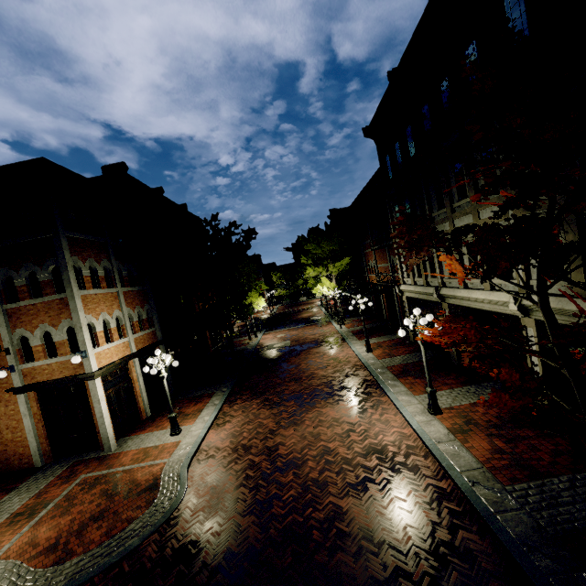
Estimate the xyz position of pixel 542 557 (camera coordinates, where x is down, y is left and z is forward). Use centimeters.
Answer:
(454, -429, 504)

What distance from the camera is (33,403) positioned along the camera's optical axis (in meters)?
12.1

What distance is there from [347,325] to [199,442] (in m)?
19.1

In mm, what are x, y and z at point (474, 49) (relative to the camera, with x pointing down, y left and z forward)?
(-7435, -5559, 8961)

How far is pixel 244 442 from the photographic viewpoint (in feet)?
35.9

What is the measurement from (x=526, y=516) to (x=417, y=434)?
3.54m

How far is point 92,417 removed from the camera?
40.7ft

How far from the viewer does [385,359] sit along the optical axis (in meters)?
16.5

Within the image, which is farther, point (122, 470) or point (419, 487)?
point (122, 470)

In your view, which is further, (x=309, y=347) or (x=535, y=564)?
(x=309, y=347)

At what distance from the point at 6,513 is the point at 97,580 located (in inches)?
222

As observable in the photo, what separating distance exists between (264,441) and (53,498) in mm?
7038

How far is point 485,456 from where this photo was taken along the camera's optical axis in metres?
7.66

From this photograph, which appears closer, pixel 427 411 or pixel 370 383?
pixel 427 411

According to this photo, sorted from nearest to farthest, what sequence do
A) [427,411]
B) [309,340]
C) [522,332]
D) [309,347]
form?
[522,332] → [427,411] → [309,347] → [309,340]

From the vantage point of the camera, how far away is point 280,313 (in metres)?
49.9

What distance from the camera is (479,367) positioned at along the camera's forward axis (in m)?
6.78

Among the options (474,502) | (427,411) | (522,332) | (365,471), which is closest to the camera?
(474,502)

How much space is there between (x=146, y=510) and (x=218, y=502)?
2.11m

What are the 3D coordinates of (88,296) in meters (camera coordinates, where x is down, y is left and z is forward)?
(0.14, 8.83, 12.64)

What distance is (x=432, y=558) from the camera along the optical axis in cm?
552

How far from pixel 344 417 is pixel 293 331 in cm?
1977

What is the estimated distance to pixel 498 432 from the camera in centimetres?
848
